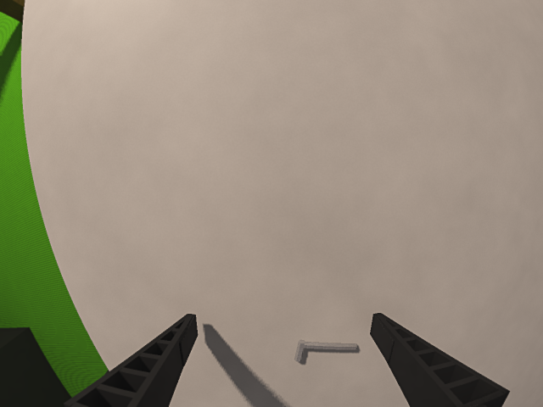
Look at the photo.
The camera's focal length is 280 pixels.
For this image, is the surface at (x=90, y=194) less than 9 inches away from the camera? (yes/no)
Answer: Yes.
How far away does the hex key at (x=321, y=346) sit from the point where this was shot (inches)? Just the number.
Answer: 6.1
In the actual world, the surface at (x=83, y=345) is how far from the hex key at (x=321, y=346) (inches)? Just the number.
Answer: 49.6
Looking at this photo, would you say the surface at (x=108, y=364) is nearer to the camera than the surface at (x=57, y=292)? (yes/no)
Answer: Yes.
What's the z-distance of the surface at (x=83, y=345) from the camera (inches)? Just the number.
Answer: 36.3
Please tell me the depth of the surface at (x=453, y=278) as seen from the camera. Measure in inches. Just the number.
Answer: 6.1
